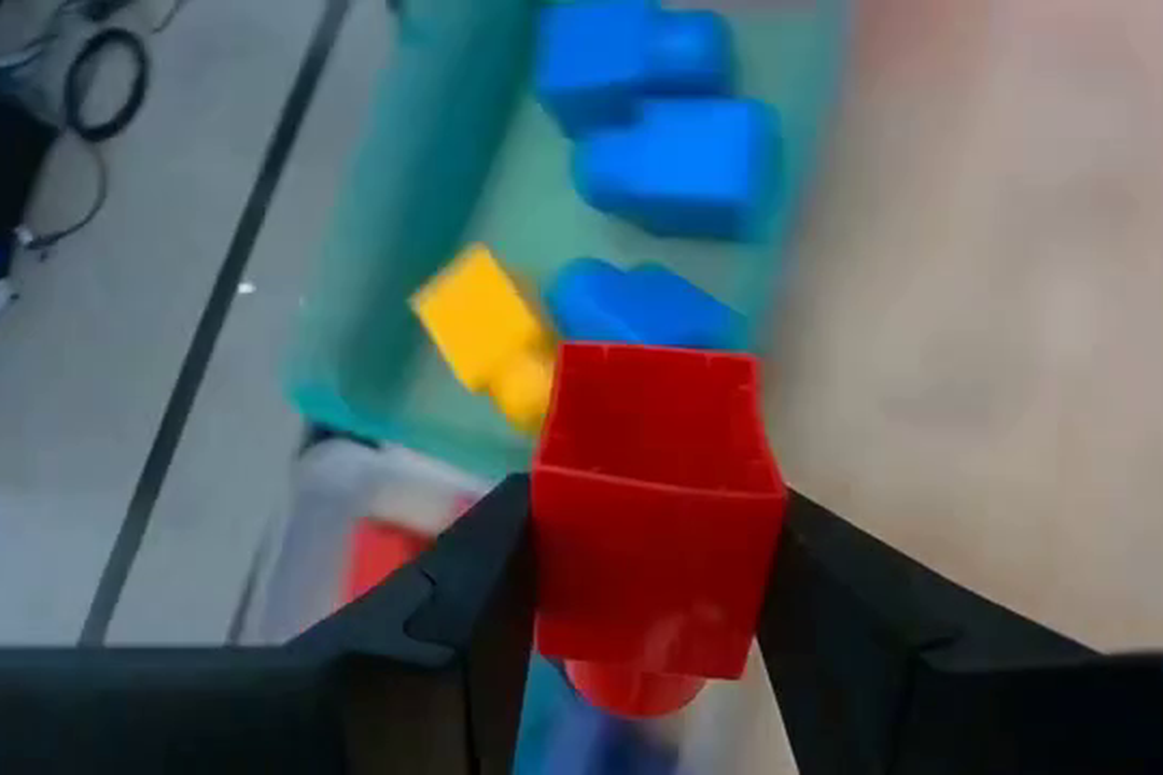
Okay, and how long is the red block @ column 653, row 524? Approximately 5.6 cm.
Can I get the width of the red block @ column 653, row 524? Approximately 3.0 cm.
